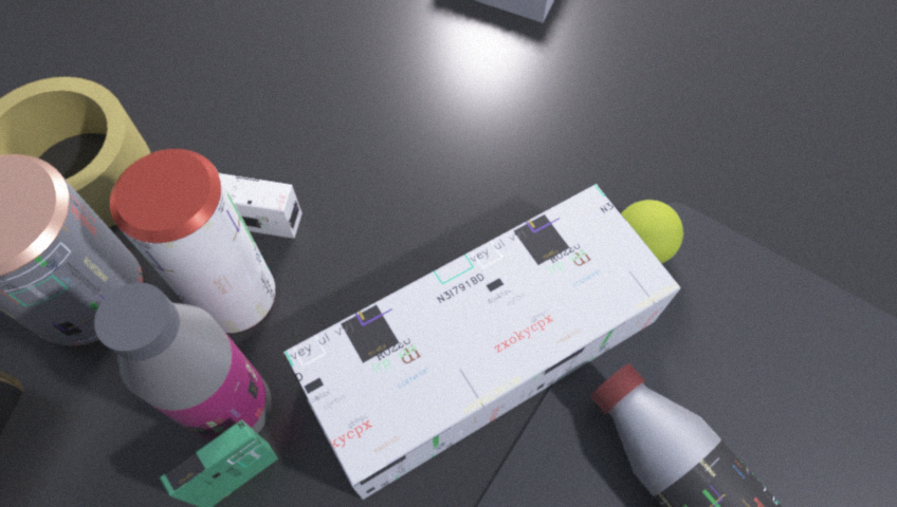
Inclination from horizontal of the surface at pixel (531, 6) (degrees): 90 degrees
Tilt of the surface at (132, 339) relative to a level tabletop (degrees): 0 degrees
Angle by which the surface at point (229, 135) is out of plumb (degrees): 90 degrees
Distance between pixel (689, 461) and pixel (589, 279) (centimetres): 11 cm
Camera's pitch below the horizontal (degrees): 64 degrees
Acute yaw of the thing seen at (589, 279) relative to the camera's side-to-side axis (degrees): 31 degrees
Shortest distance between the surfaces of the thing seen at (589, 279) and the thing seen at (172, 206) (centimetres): 5 cm
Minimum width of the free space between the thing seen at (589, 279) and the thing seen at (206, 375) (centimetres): 2 cm
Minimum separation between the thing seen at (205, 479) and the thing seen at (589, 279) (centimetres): 3 cm
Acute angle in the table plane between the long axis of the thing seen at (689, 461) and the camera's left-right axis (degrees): 53 degrees
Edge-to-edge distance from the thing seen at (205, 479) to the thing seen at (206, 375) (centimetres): 1 cm
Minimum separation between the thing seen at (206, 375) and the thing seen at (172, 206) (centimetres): 2 cm
